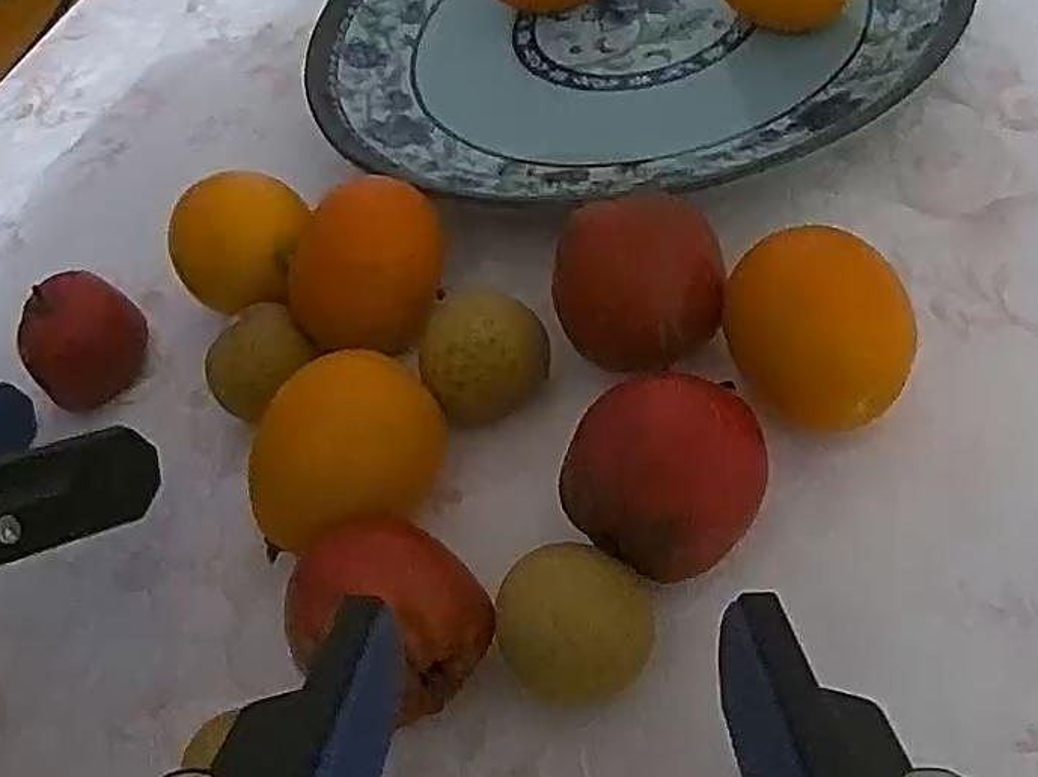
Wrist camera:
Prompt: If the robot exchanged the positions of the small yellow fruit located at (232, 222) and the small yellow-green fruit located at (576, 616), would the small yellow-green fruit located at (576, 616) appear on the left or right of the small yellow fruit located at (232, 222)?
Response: Left

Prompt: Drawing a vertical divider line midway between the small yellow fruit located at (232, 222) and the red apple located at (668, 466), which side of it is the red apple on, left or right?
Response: Right

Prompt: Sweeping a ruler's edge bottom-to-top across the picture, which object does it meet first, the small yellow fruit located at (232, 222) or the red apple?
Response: The red apple

